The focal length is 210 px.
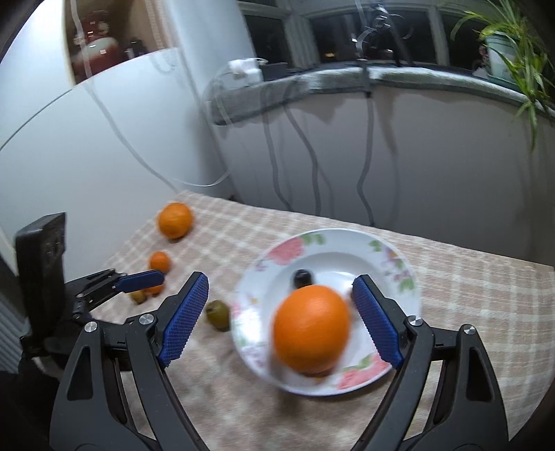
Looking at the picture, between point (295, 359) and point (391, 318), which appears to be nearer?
point (391, 318)

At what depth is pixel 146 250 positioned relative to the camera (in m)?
0.372

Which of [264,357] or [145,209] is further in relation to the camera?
[145,209]

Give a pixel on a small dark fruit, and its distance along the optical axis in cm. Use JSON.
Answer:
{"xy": [301, 277], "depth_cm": 21.7}

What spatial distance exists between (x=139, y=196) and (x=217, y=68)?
448 mm

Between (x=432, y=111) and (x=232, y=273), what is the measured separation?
0.407 metres

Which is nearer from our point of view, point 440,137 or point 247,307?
point 247,307

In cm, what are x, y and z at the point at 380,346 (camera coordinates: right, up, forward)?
(4.3, -5.4, 7.2)

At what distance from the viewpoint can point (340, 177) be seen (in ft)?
1.509

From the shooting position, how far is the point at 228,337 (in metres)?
0.207

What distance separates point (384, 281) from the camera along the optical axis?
191 mm

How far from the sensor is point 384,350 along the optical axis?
0.219 feet

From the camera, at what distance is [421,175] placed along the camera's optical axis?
34.1cm

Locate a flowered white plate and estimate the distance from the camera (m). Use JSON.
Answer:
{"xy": [399, 263], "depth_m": 0.187}

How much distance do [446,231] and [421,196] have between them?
0.111 metres

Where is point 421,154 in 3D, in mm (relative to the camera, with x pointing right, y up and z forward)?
(263, 118, 316)

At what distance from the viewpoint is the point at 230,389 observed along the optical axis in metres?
0.156

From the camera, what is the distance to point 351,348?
15.7 cm

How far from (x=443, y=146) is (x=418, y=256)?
0.724ft
